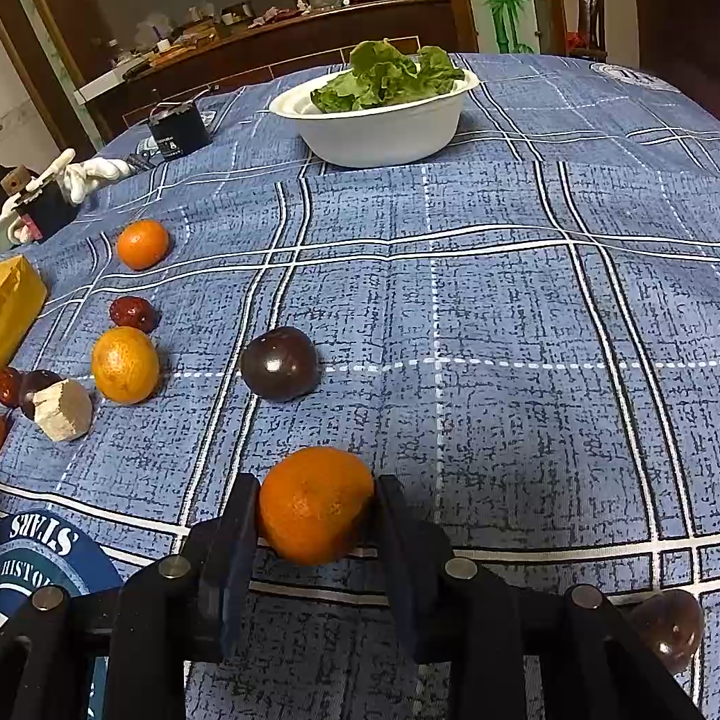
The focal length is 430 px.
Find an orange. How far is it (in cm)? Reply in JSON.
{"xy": [315, 505], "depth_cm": 10.2}
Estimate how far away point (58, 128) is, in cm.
126.3
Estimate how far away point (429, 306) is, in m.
0.173
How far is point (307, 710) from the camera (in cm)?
9.1
